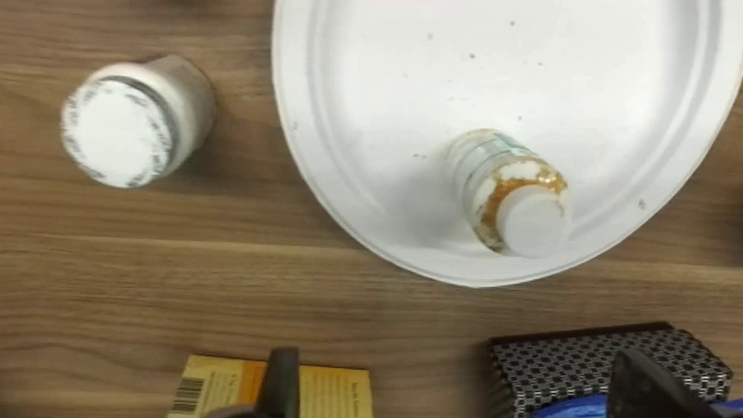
1. Does the white bottle at (508, 185) have a width larger than 5.1 cm?
no
